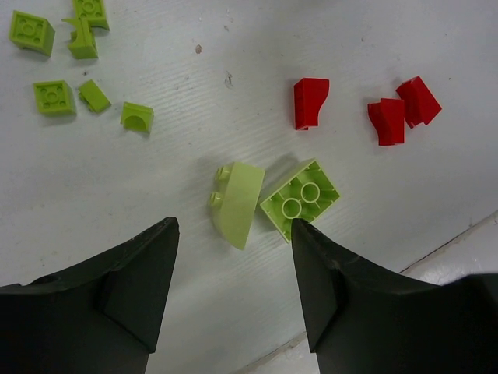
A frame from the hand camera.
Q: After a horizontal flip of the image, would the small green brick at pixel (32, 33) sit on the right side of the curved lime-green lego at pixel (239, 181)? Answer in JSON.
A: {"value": "yes"}
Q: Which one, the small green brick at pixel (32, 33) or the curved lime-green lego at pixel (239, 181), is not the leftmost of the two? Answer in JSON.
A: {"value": "the curved lime-green lego"}
